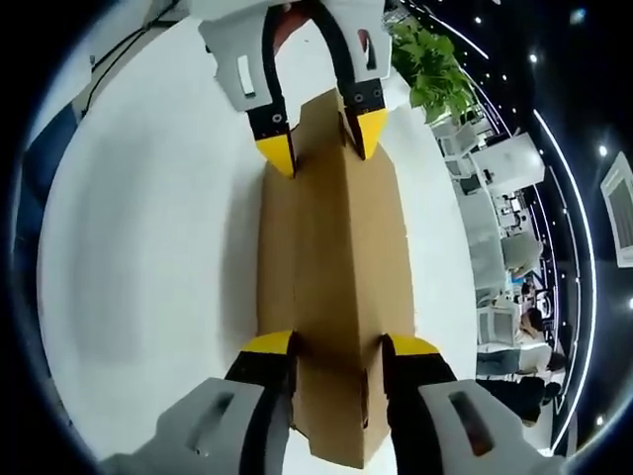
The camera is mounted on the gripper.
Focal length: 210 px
* **depth order the point at 389,265 vs the point at 490,323 - farther:** the point at 490,323
* **distance from camera to the point at 318,374:** 9.7 cm
* **the point at 270,344 behind the point at 269,409 (depth):** 4.1 cm
* **straight-line distance the point at 318,374 to the point at 270,344:** 3.3 cm
* **the point at 336,169 distance to camera:** 12.4 cm
* **measured depth of the point at 464,317:** 59.1 cm
* **measured distance the point at 389,265 to the point at 269,409:** 11.5 cm
* **range the point at 490,323 to the point at 464,317:** 174.4 cm
